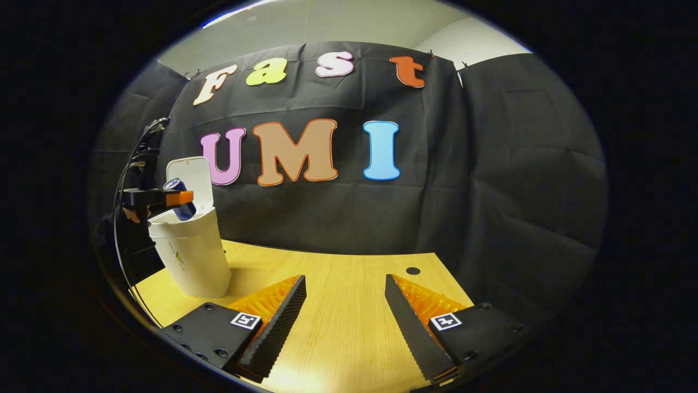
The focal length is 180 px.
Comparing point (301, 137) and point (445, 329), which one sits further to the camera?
point (301, 137)

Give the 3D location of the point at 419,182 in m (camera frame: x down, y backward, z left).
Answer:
(-0.154, -0.703, -0.319)

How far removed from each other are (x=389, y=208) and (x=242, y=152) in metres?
0.707

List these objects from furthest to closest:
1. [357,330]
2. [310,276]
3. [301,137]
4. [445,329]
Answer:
1. [301,137]
2. [310,276]
3. [357,330]
4. [445,329]

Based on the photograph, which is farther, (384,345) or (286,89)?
(286,89)

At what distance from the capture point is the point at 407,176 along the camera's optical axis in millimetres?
699

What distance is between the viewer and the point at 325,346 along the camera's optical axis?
271 millimetres

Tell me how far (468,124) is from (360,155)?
2.011 feet

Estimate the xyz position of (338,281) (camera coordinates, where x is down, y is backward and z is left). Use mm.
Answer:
(240, -531, 16)

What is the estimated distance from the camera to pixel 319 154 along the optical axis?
0.679m

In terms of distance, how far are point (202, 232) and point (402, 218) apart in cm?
72.1

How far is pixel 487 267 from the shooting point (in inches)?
23.79

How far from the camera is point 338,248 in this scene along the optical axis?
0.776 metres

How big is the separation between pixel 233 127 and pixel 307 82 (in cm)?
42.3

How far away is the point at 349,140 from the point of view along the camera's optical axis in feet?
2.189

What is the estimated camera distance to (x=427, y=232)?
75.5cm

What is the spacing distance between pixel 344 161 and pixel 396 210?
0.313 metres

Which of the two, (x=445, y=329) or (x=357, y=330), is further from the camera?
(x=357, y=330)

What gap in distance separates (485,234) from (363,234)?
0.585 metres

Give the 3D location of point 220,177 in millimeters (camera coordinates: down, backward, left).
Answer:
(-196, -690, 587)

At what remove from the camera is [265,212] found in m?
0.739

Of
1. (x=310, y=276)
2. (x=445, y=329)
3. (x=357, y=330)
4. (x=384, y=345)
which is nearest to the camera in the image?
(x=445, y=329)

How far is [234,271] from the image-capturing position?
0.528 meters
